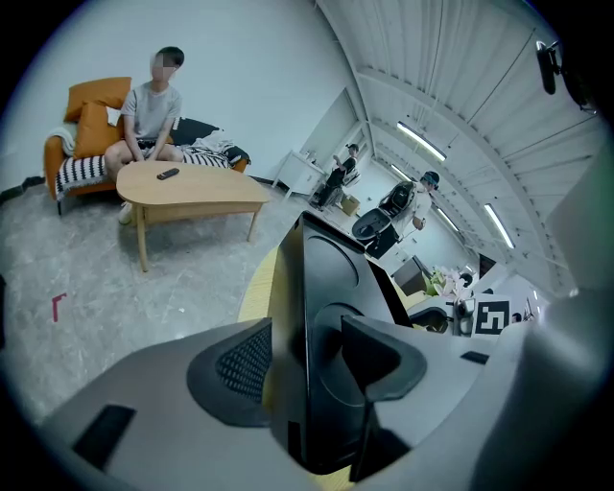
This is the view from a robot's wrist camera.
Question: In this photo, does the spot at [308, 302] lie less than 7.2 centimeters from the point the shot was taken from? True or false?
Answer: false

Question: What's the z-distance of the spot at [328, 237] from the camera? Answer in a sentence.
Answer: The spot at [328, 237] has a depth from the camera of 16.6 centimeters.

Question: Compare the spot at [232, 151] with the spot at [191, 250]: which one is closer to the camera? Answer in a sentence.
Answer: Weighing the spot at [232, 151] against the spot at [191, 250] for camera distance, the nearer is the spot at [191, 250].

